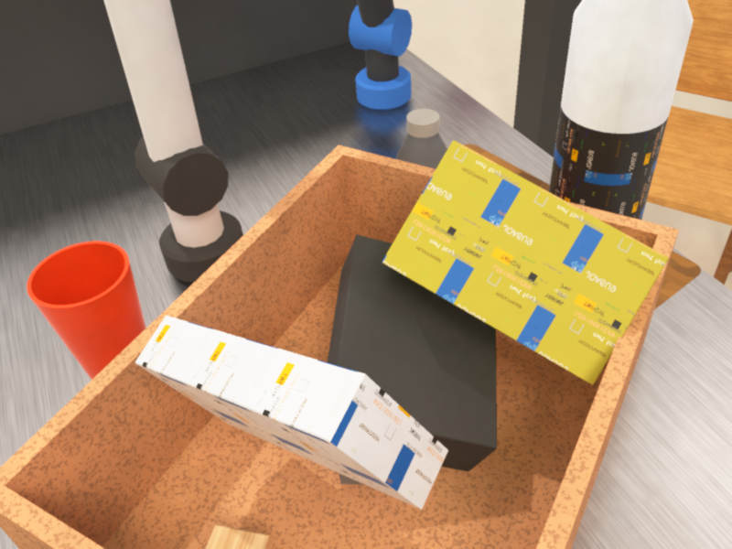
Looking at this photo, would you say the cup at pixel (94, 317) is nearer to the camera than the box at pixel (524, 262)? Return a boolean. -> false
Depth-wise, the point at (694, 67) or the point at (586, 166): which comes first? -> the point at (586, 166)
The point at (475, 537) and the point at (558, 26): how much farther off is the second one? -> around 1623 millimeters
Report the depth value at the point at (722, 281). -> around 1584 millimeters
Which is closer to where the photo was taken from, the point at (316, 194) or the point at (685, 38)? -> the point at (685, 38)
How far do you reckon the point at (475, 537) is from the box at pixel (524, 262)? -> around 191 millimeters
